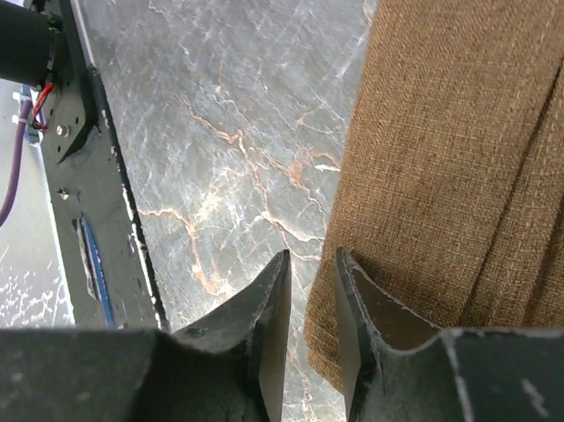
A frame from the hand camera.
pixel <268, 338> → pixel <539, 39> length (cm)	12
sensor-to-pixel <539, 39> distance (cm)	11
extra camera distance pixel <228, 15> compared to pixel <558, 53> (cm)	12
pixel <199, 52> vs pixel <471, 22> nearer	pixel <471, 22>
